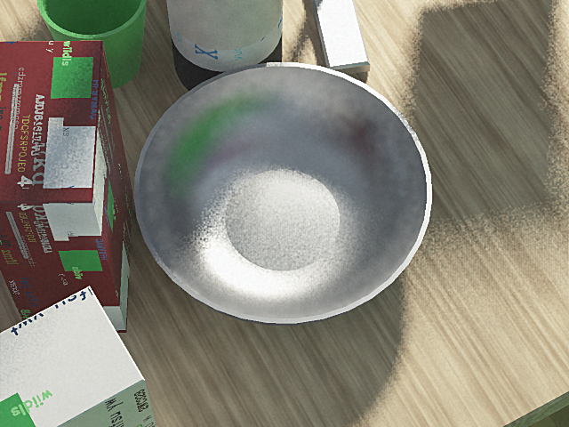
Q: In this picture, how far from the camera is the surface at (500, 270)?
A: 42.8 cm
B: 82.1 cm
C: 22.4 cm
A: B: 82.1 cm
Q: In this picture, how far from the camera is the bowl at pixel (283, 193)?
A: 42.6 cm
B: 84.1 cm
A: B: 84.1 cm
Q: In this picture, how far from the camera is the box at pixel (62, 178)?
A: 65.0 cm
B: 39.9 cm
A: A: 65.0 cm
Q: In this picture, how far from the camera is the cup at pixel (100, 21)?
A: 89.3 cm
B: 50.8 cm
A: A: 89.3 cm
